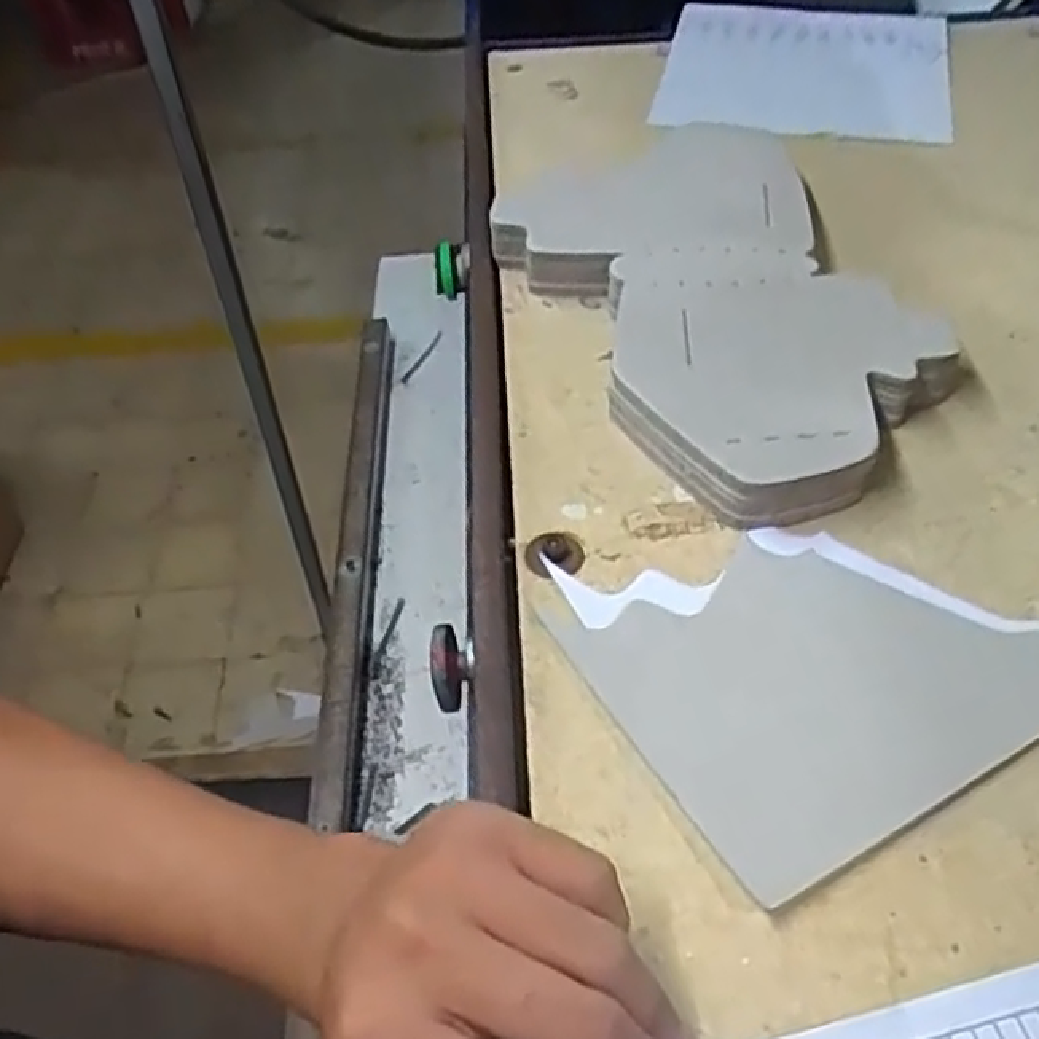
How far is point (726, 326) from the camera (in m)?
0.452
